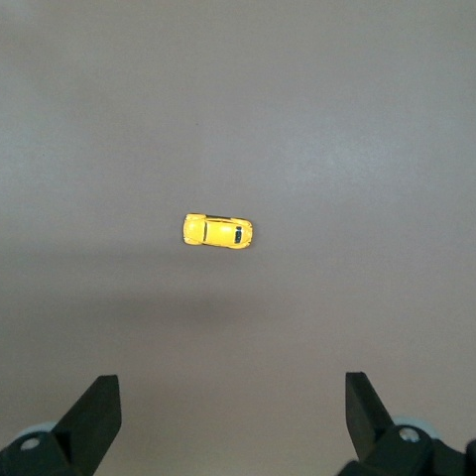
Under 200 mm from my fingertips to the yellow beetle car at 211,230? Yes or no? no
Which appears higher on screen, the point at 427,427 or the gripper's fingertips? the gripper's fingertips
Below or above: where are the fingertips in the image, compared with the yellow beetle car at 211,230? below
